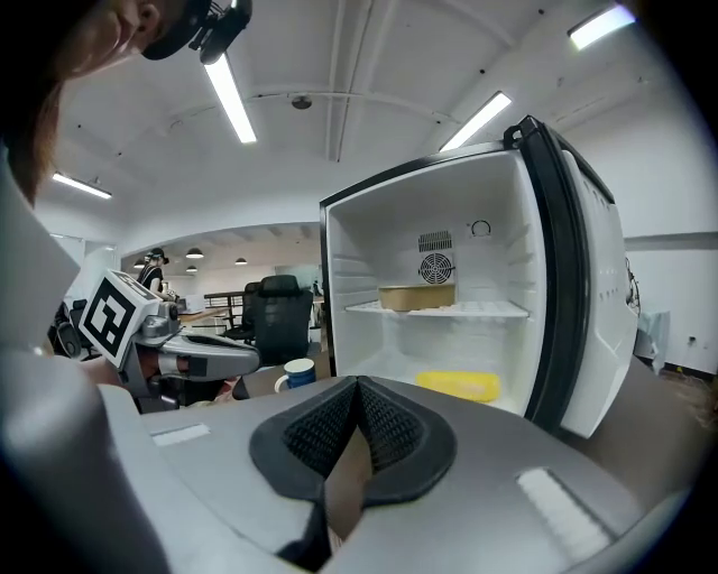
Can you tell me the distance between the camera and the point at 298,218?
2781 millimetres

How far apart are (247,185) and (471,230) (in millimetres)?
3517

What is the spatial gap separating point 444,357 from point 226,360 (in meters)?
0.490

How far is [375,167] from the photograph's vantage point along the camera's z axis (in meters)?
3.104

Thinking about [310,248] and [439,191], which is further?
[310,248]

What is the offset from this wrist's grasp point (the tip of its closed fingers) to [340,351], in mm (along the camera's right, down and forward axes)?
(-38, 99, 285)

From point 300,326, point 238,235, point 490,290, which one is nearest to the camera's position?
point 490,290

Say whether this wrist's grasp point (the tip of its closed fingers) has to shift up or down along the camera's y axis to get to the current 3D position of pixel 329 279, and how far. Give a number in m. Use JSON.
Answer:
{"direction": "up", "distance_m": 0.072}

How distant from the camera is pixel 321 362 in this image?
60.0 centimetres

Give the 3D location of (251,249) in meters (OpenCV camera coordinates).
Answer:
(-2.778, -1.001, 3.916)

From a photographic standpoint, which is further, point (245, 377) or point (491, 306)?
point (245, 377)

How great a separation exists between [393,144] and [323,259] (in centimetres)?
348.1

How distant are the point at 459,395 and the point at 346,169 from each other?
147.15 inches

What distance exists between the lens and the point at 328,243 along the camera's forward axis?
1.239ft

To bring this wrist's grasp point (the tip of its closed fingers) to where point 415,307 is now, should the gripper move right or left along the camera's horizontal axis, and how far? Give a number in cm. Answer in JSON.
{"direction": "right", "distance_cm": 11.5}

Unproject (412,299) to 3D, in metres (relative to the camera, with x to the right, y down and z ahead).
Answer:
(0.100, 0.023, 0.311)

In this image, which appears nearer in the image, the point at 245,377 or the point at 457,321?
the point at 457,321

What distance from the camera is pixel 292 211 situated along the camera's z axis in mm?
2741

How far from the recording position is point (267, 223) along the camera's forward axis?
2632 mm

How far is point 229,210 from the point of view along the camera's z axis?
94.72 inches

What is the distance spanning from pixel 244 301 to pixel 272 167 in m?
2.451

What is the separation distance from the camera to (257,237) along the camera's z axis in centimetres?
393.9

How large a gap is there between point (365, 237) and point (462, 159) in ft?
1.016

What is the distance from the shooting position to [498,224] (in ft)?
1.091

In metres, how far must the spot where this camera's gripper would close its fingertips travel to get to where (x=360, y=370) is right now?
0.358

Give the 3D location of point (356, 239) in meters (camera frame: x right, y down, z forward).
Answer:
(-0.008, -0.130, 0.443)

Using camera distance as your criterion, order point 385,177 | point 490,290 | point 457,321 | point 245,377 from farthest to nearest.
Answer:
point 245,377, point 457,321, point 490,290, point 385,177
